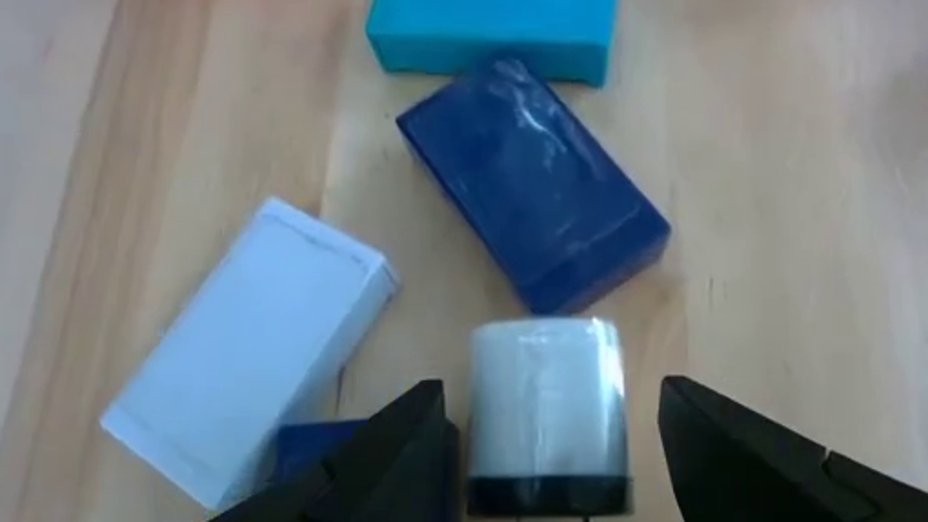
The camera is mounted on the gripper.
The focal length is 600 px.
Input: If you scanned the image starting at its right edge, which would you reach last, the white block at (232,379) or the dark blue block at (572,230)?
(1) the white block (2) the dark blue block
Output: 1
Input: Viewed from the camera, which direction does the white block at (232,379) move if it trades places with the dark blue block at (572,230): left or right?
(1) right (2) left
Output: 1
